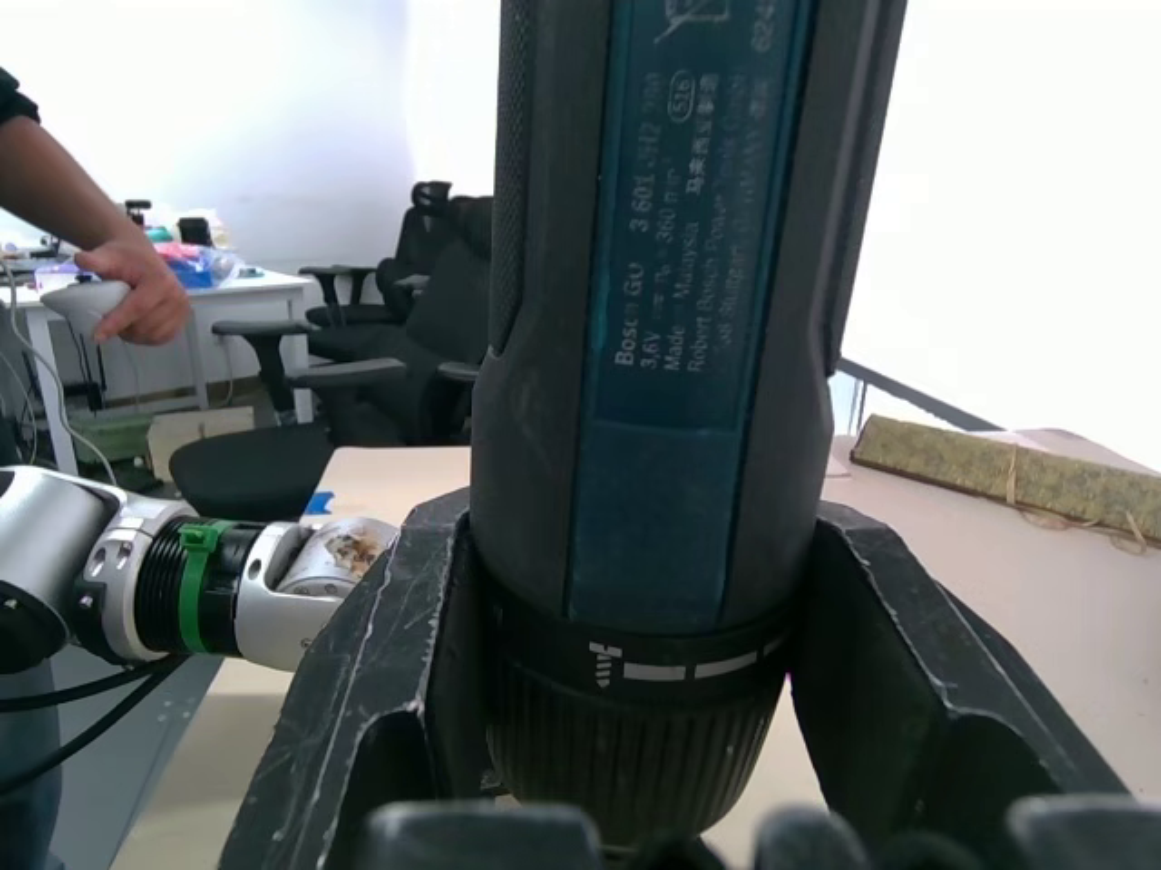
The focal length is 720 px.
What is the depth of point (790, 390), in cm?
6.4
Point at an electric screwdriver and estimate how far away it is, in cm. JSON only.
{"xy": [686, 145], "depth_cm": 5.7}
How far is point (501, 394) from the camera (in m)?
0.067
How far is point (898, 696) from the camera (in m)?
0.062
